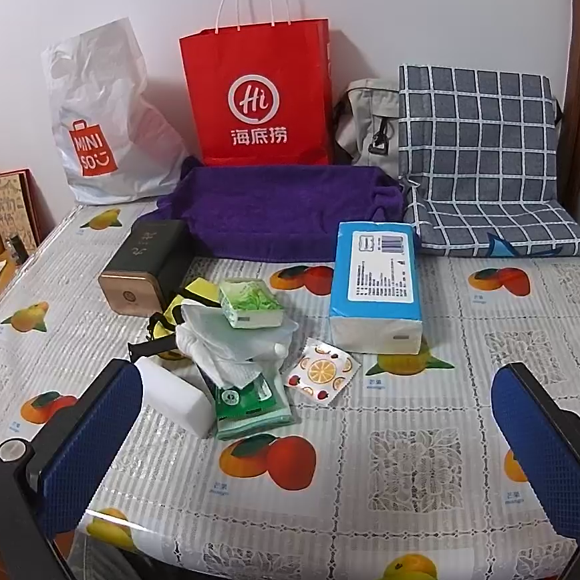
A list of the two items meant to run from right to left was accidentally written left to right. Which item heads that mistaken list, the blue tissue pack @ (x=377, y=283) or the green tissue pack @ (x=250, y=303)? the green tissue pack
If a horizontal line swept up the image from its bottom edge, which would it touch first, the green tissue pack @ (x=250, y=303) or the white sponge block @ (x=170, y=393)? the white sponge block
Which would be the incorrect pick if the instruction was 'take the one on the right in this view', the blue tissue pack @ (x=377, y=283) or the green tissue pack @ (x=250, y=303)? the green tissue pack
